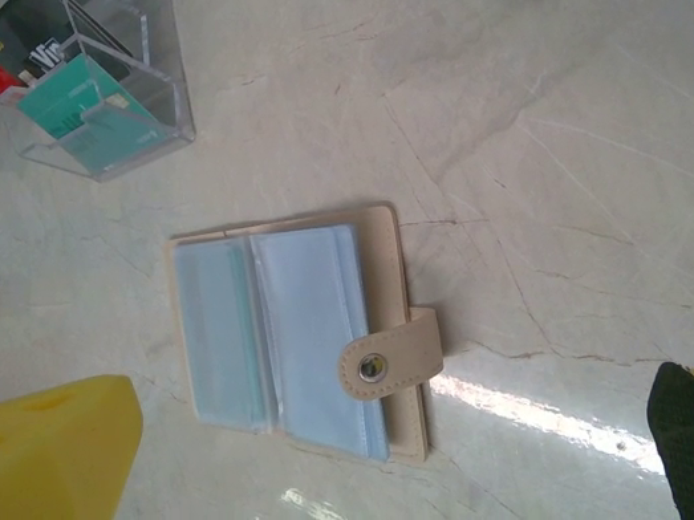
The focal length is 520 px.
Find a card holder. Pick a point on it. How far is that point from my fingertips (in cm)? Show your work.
Where the fingertips would meet: at (397, 400), depth ≈ 9.3 cm
Card holder: at (340, 370), depth ≈ 17.8 cm
Forward = object depth - fingertip depth = 17.8 - 9.3 = 8.5 cm
Right of the fingertips ≈ -1.8 cm
Down from the fingertips ≈ 2.2 cm
Straight-line distance = √(forward² + right² + down²) = √(8.5² + (-1.8)² + 2.2²) = 9.0 cm
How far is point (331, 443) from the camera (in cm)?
22.6
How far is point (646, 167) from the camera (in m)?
0.156
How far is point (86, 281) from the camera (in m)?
0.358
